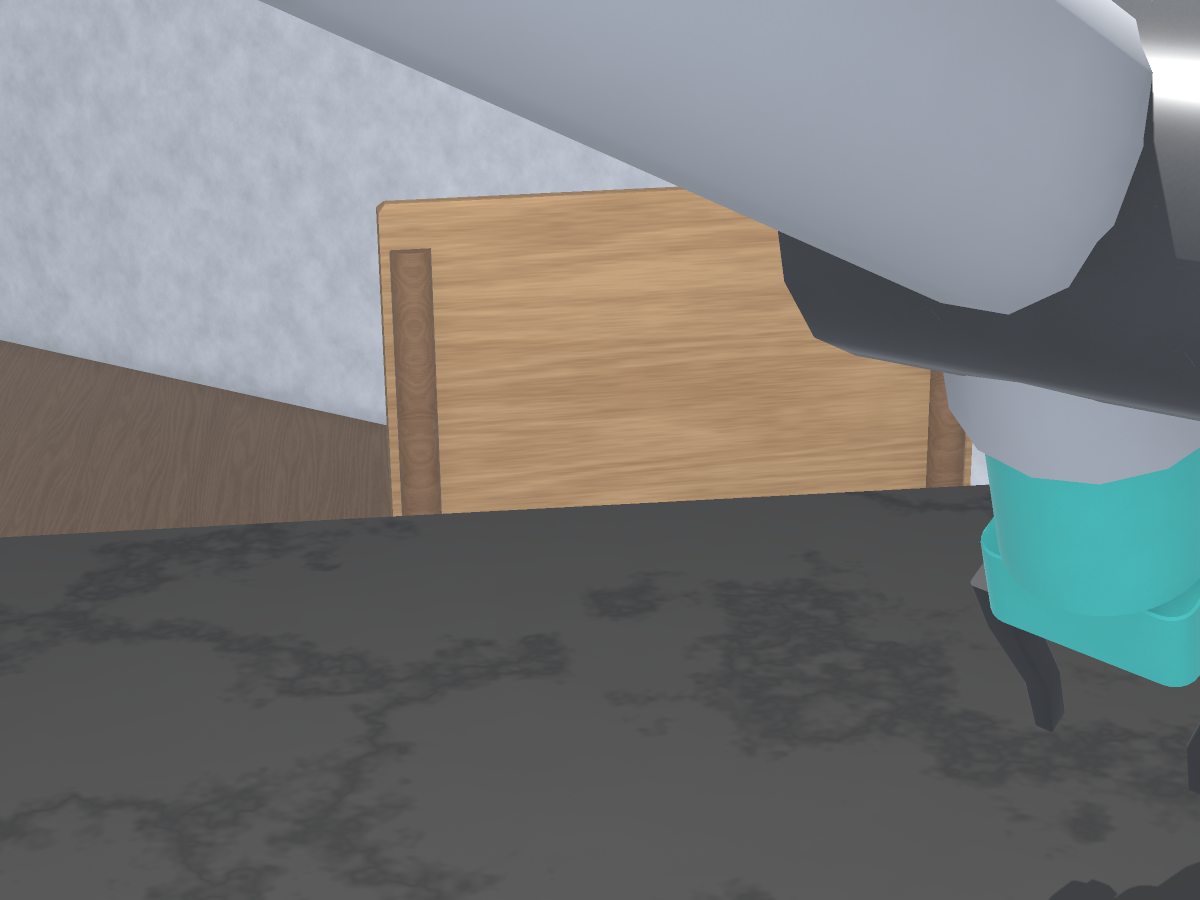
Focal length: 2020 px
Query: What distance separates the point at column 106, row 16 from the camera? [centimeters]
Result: 376.7 centimetres
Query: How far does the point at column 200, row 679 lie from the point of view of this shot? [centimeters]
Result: 96.0 centimetres
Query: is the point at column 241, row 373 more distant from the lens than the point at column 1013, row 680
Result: yes
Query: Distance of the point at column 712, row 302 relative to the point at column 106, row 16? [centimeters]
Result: 266.9 centimetres
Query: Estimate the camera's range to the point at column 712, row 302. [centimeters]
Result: 139.5 centimetres
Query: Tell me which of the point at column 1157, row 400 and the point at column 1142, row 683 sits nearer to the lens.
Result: the point at column 1157, row 400
